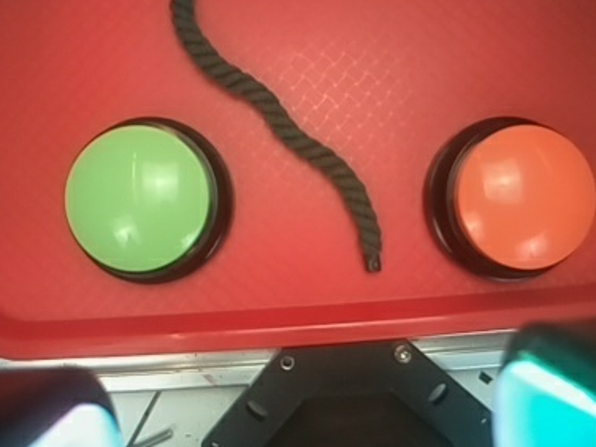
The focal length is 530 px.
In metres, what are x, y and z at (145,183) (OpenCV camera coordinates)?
(-0.073, -0.019, 0.252)

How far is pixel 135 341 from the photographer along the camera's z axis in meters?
0.278

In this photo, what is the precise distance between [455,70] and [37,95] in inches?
9.21

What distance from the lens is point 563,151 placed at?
0.246m

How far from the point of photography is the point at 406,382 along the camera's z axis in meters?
0.273

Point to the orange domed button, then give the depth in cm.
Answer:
(522, 195), 24.4 cm

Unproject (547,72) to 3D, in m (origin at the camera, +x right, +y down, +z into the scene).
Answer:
(0.140, -0.085, 0.285)

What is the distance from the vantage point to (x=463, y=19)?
0.287 metres

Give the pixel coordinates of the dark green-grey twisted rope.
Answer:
(260, 95)

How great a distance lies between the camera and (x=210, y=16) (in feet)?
0.945

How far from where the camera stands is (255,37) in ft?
0.942

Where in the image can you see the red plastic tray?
(292, 319)

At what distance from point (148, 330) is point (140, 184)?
0.081 metres

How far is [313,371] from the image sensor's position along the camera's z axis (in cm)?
27.6

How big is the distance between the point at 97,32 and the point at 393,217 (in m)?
0.194

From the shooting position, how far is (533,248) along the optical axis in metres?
0.245

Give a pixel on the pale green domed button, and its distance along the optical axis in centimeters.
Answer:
(140, 198), 25.2 centimeters

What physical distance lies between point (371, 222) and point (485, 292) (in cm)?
7.3
